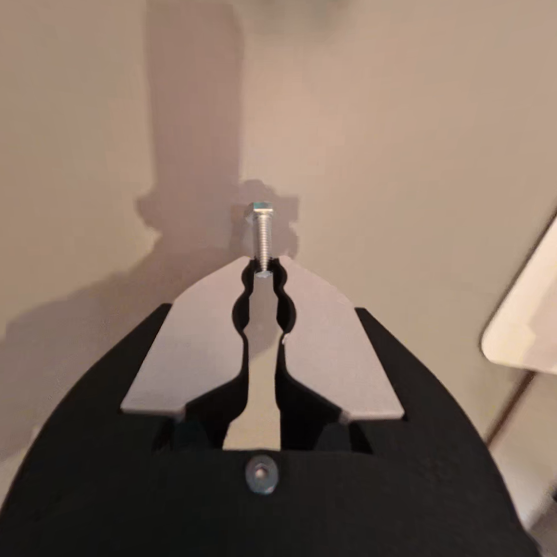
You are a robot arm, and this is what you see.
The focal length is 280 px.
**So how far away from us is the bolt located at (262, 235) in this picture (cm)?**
about 14.0 centimeters

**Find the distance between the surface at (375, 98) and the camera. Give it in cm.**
about 17.3 centimeters

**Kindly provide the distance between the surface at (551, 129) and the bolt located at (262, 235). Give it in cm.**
about 22.5 centimeters

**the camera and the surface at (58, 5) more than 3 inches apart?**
yep

